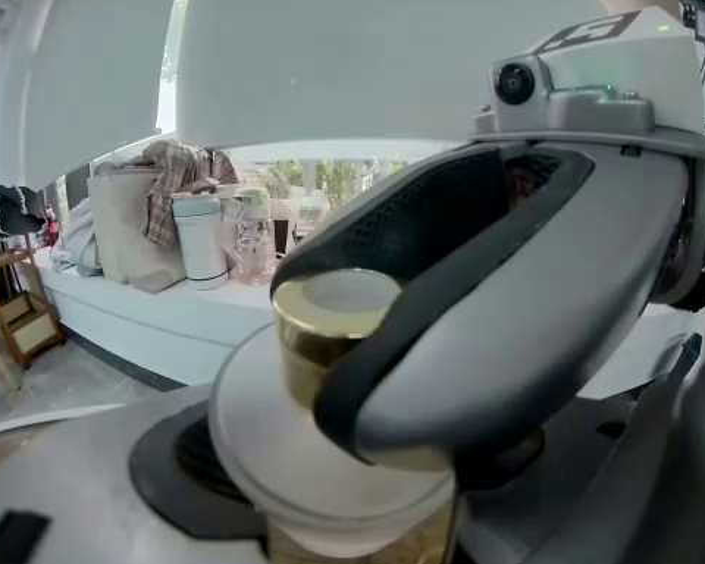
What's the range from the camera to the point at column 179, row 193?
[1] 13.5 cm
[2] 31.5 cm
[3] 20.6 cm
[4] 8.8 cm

[2]

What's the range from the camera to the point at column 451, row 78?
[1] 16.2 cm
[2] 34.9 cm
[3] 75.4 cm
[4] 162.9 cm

[2]

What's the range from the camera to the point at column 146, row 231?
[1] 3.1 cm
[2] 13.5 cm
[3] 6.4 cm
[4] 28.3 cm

[4]

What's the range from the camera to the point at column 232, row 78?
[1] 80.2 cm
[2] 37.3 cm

[2]

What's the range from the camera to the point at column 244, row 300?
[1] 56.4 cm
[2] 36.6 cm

[2]

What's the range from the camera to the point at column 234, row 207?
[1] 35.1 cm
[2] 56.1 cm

[1]

